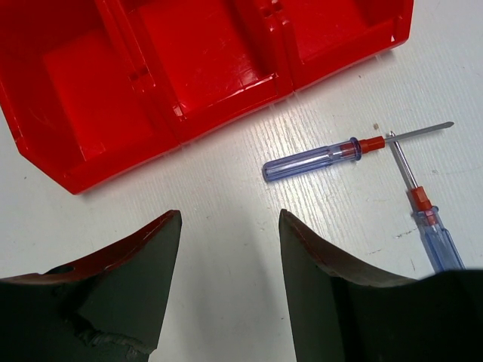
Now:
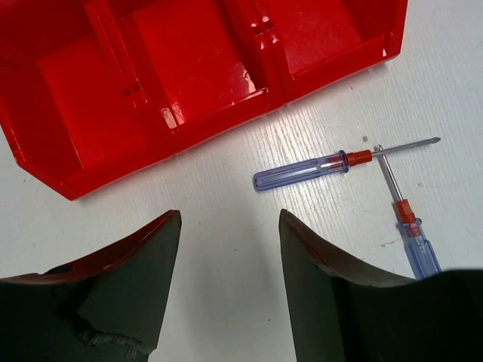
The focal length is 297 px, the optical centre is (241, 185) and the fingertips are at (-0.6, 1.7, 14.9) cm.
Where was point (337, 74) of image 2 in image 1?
[346, 60]
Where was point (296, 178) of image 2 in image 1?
[307, 167]
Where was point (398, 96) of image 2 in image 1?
[407, 83]
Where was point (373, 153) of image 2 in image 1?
[386, 139]
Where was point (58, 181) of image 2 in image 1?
[61, 173]
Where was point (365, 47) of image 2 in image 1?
[374, 31]
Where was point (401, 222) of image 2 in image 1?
[416, 210]
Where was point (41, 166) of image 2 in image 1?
[44, 155]
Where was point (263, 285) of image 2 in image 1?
[274, 281]
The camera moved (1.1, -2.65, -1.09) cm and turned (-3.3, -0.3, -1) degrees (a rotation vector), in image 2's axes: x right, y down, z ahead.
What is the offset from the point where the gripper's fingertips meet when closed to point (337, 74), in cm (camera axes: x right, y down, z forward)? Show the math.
Match in image 1: (346, 60)
Lens distortion: small
Corrected for the turn = (346, 60) rotated by (3.3, 0.3, 1) degrees = (353, 41)
Shift in y = 41 - 74 = -33 px
Pixels from centre = 41 - 185 = -144 px
Depth = (focal length · move down - pixels from centre · move ahead) / shift = (297 · (-2.65) - (-144) · (-1.09)) / (-33) = (-787.05 - 156.96) / (-33) = -944.01 / (-33) = 28.6 cm
Right of the camera = (x - centre x) · depth / focal length = (337 - 241) · 28.6 / 297 = 9.2 cm
Down from the camera = (y - centre y) · depth / focal length = (74 - 185) · 28.6 / 297 = -10.7 cm
From the fingertips = (right, down, depth) - fingertips = (9.2, -10.7, 28.6) - (-0.6, 1.7, 14.9) = (9.8, -12.4, 13.7) cm
Would closing now pinch that exact spot? no
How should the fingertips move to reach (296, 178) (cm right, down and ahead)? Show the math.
Match in image 1: (307, 167)
Lens distortion: small
Corrected for the turn = (307, 167) rotated by (3.3, 0.3, 1) degrees = (309, 151)
Shift in y = 151 - 178 = -27 px
Pixels from centre = 151 - 185 = -34 px
Depth = (focal length · move down - pixels from centre · move ahead) / shift = (297 · (-2.65) - (-34) · (-1.09)) / (-27) = (-787.05 - 37.06) / (-27) = -824.11 / (-27) = 30.5 cm
Right of the camera = (x - centre x) · depth / focal length = (296 - 241) · 30.5 / 297 = 5.6 cm
Down from the camera = (y - centre y) · depth / focal length = (178 - 185) · 30.5 / 297 = -0.7 cm
From the fingertips = (right, down, depth) - fingertips = (5.6, -0.7, 30.5) - (-0.6, 1.7, 14.9) = (6.2, -2.4, 15.6) cm
Would closing now pinch that exact spot? no
